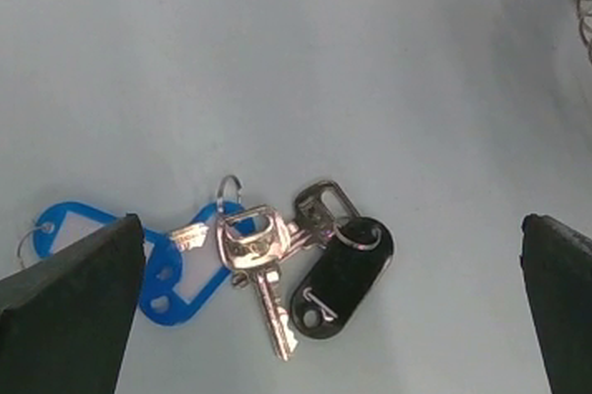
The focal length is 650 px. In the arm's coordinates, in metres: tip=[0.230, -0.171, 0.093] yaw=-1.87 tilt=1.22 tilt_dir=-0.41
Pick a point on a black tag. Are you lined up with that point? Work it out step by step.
Black tag: at (352, 265)
Where the gripper would land if lowered straight down: (263, 278)
Error right in the picture ≈ 0.032 m
Error up in the picture ≈ 0.005 m
Picture right, in the arm's axes = (cos(yaw), sin(yaw)) = (cos(-1.87), sin(-1.87)) = (-0.295, -0.956)
Picture up, in the arm's axes = (-sin(yaw), cos(yaw)) = (0.956, -0.295)
Move = error right × picture right + error up × picture up = 0.032 × (-0.295, -0.956) + 0.005 × (0.956, -0.295) = (-0.005, -0.032) m
New position = tip + move = (0.230, -0.171) + (-0.005, -0.032) = (0.225, -0.203) m
Length of the move = √((-0.005)² + (-0.032)²) = 0.032 m
Lined up (within 0.02 m)? 0.032 ≥ 0.02, so no
